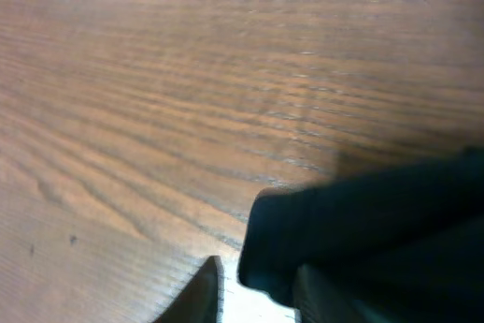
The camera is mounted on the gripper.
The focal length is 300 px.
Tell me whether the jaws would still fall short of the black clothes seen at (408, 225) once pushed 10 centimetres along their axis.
No.
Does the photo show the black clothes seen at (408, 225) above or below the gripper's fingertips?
Above.
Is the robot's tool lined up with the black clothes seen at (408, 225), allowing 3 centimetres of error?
No.
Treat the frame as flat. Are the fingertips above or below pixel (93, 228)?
Below.
